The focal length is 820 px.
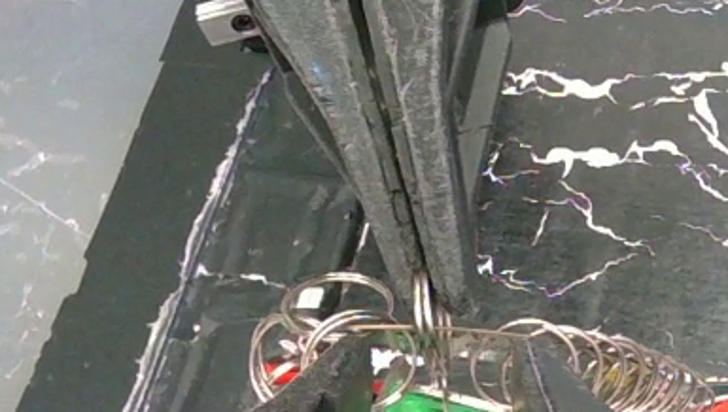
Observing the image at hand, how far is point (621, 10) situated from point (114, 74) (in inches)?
9.78

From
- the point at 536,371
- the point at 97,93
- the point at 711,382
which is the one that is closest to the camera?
the point at 536,371

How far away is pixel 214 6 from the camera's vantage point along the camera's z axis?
0.200 metres

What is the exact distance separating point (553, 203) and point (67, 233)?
222 mm

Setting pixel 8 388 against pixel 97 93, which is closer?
pixel 8 388

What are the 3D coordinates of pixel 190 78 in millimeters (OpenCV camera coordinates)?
(-81, -61, 414)

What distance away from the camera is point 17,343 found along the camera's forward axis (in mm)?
375

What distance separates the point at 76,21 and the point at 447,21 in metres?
0.362

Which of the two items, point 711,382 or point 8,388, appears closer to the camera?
point 711,382

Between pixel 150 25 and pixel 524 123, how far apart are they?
8.17 inches

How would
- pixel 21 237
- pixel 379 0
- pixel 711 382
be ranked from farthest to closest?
pixel 21 237 → pixel 711 382 → pixel 379 0

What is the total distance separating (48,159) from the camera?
0.420m

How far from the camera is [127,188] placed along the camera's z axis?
0.395 metres

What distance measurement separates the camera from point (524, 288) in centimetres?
30.9

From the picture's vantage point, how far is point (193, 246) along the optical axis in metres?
0.369

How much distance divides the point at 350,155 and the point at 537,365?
0.165ft

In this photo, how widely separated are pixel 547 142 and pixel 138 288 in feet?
0.606

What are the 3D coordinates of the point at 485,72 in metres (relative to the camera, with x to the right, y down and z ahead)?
(0.028, -0.030, 0.185)

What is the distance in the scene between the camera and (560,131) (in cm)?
33.5

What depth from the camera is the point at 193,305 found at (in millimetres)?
356

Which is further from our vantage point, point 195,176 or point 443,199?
point 195,176

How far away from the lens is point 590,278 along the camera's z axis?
0.990 feet

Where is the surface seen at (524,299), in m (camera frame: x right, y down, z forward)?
(0.062, 0.036, 0.307)
